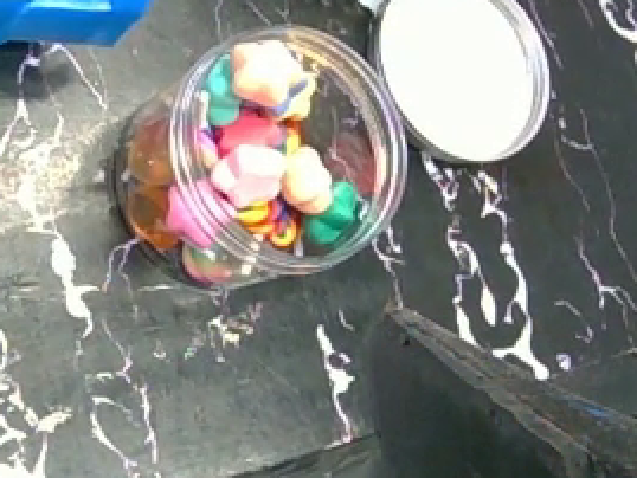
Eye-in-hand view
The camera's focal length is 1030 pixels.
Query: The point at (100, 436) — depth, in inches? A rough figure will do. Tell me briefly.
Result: Depth: 14 in.
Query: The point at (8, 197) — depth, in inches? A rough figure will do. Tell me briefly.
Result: Depth: 14 in.
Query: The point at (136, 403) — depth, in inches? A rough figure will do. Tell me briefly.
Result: Depth: 14 in.
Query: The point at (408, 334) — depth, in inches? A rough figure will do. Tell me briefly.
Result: Depth: 6 in.
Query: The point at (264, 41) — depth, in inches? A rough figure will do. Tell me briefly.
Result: Depth: 13 in.
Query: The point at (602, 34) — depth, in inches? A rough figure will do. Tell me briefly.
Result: Depth: 20 in.
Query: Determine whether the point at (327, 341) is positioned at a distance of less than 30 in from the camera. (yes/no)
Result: yes
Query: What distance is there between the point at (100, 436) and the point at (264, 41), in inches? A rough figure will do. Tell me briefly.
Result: 6 in
